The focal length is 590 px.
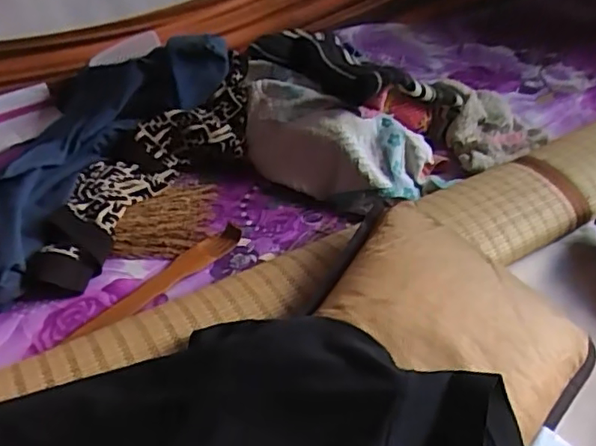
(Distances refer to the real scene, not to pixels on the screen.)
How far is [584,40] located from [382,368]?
3.438 ft

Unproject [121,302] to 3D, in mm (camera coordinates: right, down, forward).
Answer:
(-198, 89, 664)

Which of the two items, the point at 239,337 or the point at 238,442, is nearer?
the point at 238,442

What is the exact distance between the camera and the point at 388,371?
1.500 feet

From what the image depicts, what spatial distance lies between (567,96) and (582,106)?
0.116 ft

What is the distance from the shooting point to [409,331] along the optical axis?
0.517 m

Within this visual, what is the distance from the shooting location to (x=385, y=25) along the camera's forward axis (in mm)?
1298

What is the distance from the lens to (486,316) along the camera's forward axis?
53.5cm

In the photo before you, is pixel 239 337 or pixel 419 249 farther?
pixel 419 249

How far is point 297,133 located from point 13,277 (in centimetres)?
40.4

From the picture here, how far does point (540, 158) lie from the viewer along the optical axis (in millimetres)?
803

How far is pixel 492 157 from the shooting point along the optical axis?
2.895 ft

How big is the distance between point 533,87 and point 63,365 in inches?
38.36

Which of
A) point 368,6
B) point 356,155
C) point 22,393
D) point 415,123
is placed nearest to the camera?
point 22,393

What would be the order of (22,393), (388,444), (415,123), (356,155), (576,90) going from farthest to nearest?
(576,90) → (415,123) → (356,155) → (22,393) → (388,444)

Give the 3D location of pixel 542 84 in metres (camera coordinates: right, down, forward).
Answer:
(0.468, -0.265, 1.135)

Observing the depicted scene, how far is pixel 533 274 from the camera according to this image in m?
0.700

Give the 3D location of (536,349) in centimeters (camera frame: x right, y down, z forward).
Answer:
(21.8, 11.6, 54.3)

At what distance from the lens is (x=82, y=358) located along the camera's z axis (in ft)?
1.717

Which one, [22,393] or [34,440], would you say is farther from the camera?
[22,393]

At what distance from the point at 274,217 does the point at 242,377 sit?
0.365m

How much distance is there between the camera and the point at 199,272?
71.2 cm

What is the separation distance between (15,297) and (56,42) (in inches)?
19.15
